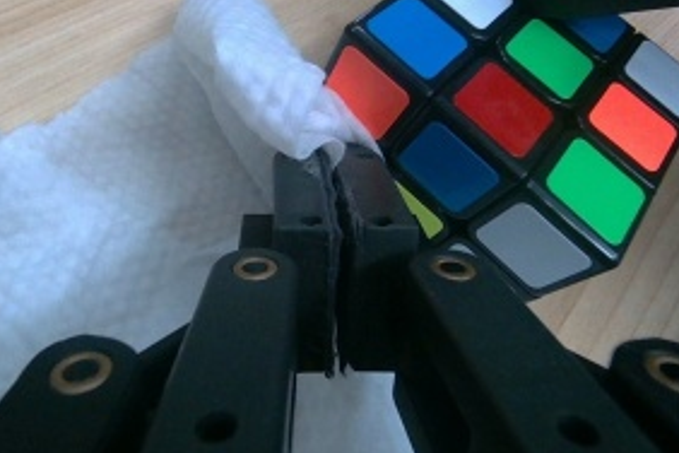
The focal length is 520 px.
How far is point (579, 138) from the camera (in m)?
0.09
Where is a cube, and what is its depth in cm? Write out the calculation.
Pixel: (509, 107)
Edges: (372, 11), (640, 219)
Size in the image = sqrt((640 - 372)^2 + (219 - 11)^2) = 339 px
Real size: about 5.5 cm
Distance = focal length * real size / size in the image = 520 * 5.5 / 339 = 8.4 cm
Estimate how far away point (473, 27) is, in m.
0.09
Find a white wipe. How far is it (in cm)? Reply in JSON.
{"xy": [90, 230], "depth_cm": 11.5}
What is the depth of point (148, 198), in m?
0.12
